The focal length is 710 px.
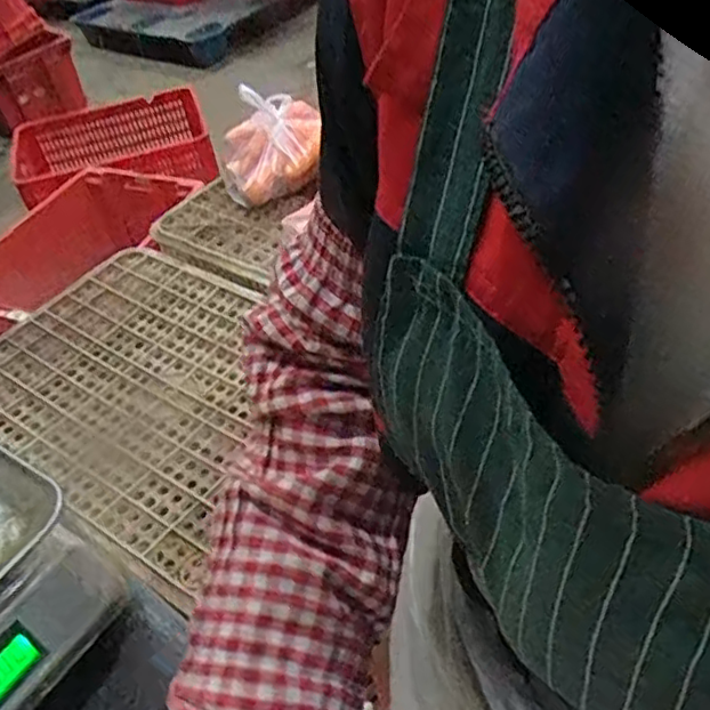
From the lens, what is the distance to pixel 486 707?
1.181 feet

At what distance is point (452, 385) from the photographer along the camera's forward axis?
22.3 centimetres

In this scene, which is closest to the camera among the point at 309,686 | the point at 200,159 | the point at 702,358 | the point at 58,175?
the point at 702,358

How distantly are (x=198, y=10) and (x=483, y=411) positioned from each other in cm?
226.9

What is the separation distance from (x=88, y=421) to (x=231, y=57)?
1.677m

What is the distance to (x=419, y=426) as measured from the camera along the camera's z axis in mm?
246

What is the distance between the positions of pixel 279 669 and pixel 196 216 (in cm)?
92.2

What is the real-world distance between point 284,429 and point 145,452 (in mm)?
557

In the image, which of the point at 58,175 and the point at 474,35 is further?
the point at 58,175

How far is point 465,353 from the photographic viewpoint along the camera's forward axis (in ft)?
0.707

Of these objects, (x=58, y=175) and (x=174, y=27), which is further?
(x=174, y=27)

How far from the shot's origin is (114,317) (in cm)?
100.4

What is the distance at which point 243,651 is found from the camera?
11.91 inches

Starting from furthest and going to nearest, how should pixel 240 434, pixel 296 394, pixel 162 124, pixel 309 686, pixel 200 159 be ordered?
pixel 200 159 → pixel 162 124 → pixel 240 434 → pixel 296 394 → pixel 309 686

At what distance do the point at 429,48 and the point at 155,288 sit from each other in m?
0.873

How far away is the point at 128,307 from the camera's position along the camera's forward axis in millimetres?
1011

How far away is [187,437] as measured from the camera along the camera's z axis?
33.81 inches

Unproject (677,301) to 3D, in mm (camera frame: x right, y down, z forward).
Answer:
(80, -13, 176)

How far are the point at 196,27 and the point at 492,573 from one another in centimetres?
226.9

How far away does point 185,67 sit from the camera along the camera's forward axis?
2.164m

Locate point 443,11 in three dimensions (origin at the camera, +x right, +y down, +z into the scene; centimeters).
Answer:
(2.7, -10.4, 21.4)

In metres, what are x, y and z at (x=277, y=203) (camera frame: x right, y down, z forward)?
(-0.122, -0.240, 1.127)
